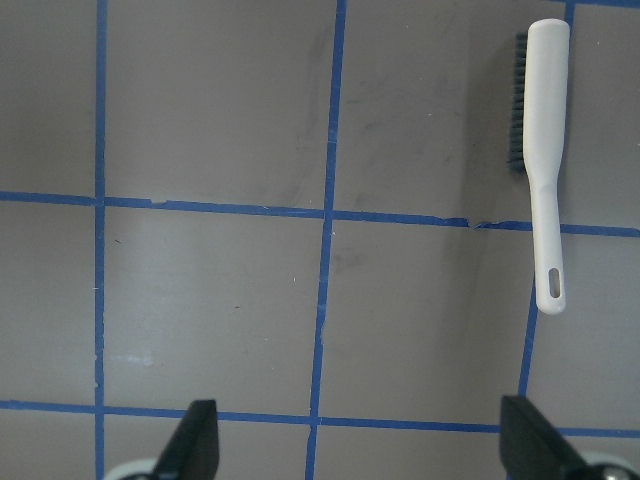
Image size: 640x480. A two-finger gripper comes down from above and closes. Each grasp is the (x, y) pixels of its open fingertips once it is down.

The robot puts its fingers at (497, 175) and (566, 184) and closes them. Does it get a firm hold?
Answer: Yes

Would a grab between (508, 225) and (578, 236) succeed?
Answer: No

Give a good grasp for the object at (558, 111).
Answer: [[493, 156], [568, 186]]

